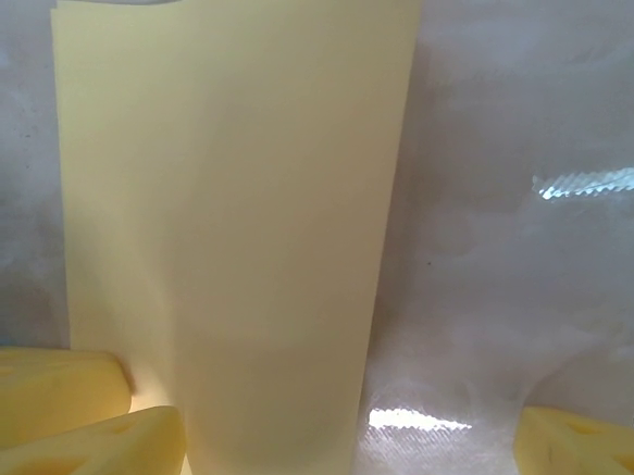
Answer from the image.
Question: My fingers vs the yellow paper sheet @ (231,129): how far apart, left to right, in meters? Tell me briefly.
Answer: Just about 0.025 m left.

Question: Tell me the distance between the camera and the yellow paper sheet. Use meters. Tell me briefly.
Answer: Around 0.090 m.

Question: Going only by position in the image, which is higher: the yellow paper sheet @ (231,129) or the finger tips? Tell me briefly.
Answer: In the image, the yellow paper sheet @ (231,129) appears higher than the finger tips.

